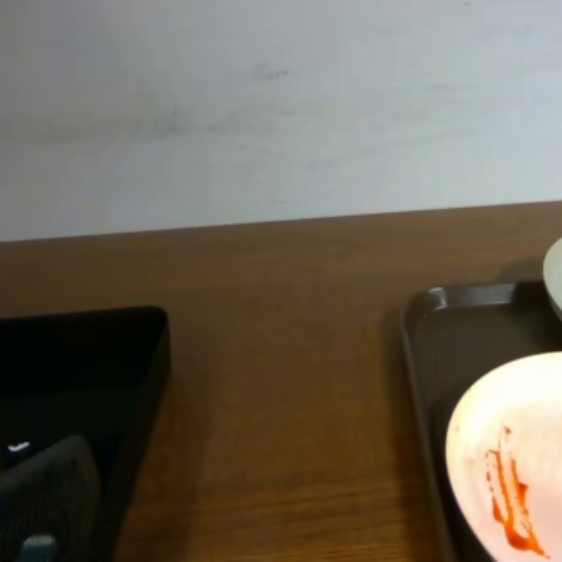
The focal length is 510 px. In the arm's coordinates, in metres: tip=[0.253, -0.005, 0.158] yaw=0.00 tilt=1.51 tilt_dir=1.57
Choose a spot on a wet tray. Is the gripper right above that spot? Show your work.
Wet tray: pixel (478, 327)
Where the gripper would land: below the picture
Gap right in the picture ~ 0.097 m
Gap up in the picture ~ 0.272 m
Picture right, in the arm's axes = (cos(yaw), sin(yaw)) = (cos(0.00), sin(0.00)) = (1.000, 0.000)
Picture up, in the arm's axes = (-sin(yaw), cos(yaw)) = (0.000, 1.000)
Move = gap right * picture right + gap up * picture up = 0.097 * (1.000, 0.000) + 0.272 * (0.000, 1.000) = (0.097, 0.272) m
Goal = tip + move = (0.253, -0.005) + (0.097, 0.272) = (0.350, 0.267) m
Length of the move = sqrt(0.097**2 + 0.272**2) = 0.289 m
Lined up (within 0.02 m)? 0.289 >= 0.02, so no
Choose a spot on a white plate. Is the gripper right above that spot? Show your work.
White plate: pixel (537, 411)
Where the gripper would land: below the picture
Gap right in the picture ~ 0.114 m
Gap up in the picture ~ 0.174 m
Picture right, in the arm's axes = (cos(yaw), sin(yaw)) = (cos(0.00), sin(0.00)) = (1.000, 0.000)
Picture up, in the arm's axes = (-sin(yaw), cos(yaw)) = (0.000, 1.000)
Move = gap right * picture right + gap up * picture up = 0.114 * (1.000, 0.000) + 0.174 * (0.000, 1.000) = (0.114, 0.174) m
Goal = tip + move = (0.253, -0.005) + (0.114, 0.174) = (0.367, 0.169) m
Length of the move = sqrt(0.114**2 + 0.174**2) = 0.208 m
Lined up (within 0.02 m)? 0.208 >= 0.02, so no
